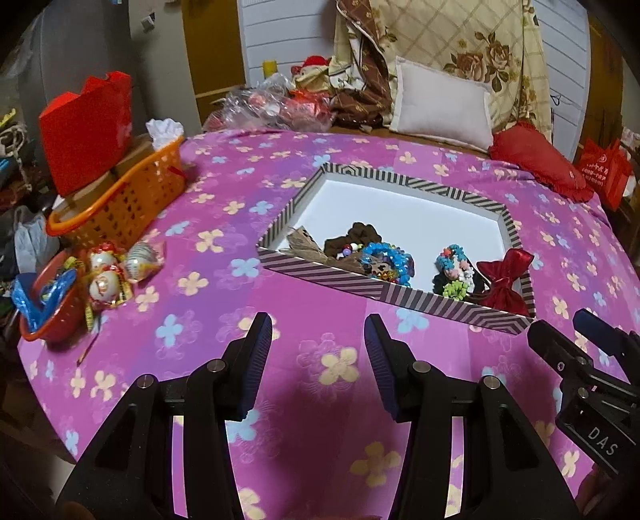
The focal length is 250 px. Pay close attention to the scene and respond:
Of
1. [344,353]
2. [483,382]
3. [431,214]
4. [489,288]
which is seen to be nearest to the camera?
[483,382]

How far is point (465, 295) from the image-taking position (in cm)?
22.8

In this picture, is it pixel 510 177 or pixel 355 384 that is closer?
pixel 355 384

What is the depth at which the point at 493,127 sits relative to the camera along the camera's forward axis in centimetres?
70.7

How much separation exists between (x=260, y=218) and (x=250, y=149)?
32.3 centimetres

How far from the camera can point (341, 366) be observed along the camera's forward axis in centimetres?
21.2

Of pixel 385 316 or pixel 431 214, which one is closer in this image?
pixel 385 316

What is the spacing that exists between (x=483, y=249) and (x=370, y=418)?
0.909 feet

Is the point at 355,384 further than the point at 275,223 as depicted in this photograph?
No

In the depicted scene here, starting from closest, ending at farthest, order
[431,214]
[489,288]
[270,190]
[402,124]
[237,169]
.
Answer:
[489,288] < [431,214] < [270,190] < [237,169] < [402,124]

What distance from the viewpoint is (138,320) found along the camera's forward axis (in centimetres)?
24.8

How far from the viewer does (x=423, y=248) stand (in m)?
0.306

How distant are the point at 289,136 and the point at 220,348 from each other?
2.026 ft

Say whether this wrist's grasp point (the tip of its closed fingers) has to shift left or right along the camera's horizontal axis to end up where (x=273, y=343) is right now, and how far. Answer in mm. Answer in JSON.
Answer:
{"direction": "left", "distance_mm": 42}

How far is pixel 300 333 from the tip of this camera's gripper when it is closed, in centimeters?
11.5

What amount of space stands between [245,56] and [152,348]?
1.262 meters

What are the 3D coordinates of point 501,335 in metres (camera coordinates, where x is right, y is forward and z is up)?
(0.209, 0.211, -0.084)

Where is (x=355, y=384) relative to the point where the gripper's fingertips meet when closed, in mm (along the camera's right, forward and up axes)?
(35, 69, -74)

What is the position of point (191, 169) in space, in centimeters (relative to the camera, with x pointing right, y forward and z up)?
(-30.3, 51.4, 22.5)

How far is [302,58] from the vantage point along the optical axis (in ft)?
2.709

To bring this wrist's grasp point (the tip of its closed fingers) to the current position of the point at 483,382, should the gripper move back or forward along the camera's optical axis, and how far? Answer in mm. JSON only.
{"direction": "back", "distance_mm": 67}

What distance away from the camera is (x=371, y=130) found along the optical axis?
2.506ft

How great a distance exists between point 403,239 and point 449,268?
0.083 meters

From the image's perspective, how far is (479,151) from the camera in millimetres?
680

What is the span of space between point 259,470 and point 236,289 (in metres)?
0.200

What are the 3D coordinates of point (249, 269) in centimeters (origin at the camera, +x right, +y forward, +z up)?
(-8.3, 30.0, -0.9)

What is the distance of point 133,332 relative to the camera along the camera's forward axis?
236 millimetres
